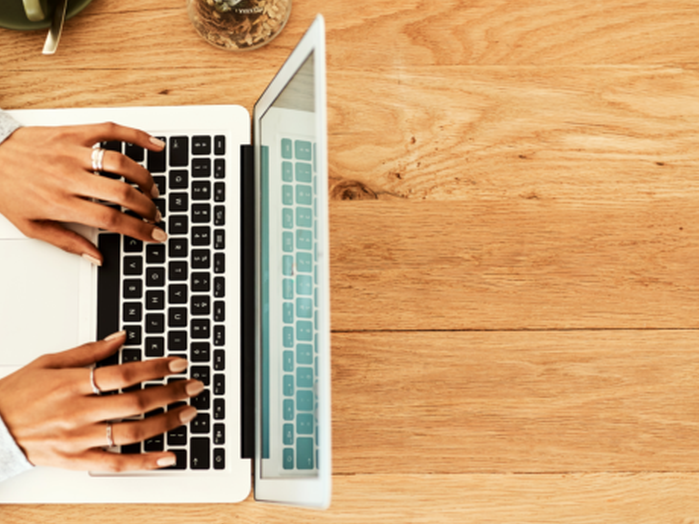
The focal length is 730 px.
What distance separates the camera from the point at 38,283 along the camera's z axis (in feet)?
2.71

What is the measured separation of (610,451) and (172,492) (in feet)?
1.63

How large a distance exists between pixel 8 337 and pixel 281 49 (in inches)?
18.0

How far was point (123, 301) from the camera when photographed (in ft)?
2.69

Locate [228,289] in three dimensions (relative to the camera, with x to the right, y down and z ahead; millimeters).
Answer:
(-135, 31, 815)

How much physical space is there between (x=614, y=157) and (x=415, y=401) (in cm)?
38

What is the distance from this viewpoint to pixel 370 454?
84cm

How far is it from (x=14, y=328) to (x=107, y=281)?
0.38 feet

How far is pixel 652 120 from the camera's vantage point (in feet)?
2.87

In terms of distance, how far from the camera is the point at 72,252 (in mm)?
828

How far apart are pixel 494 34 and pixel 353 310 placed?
377mm

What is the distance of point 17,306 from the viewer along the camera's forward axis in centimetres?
82

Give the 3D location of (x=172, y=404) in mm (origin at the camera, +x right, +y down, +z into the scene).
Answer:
(-197, 159, 811)

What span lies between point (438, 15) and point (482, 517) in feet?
1.95

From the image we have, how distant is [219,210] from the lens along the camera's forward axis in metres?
0.83

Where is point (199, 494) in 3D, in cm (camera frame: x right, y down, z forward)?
(-16, 26, 80)

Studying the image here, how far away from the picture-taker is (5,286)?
83 cm

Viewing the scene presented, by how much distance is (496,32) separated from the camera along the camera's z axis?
878mm
